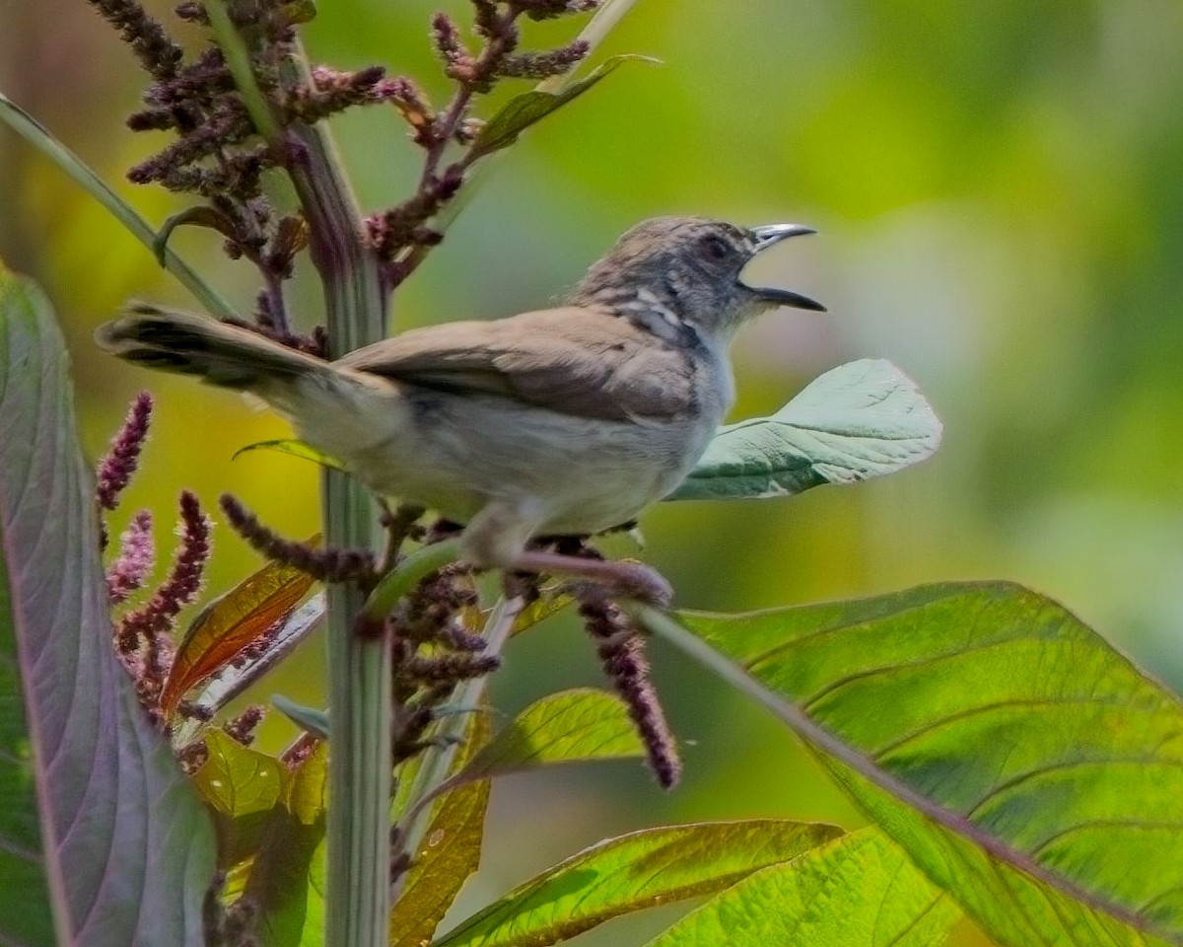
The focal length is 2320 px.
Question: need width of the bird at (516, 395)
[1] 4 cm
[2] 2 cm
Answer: 1

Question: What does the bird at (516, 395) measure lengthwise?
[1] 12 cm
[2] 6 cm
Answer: 1

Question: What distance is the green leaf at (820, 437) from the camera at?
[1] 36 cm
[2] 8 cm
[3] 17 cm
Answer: 1

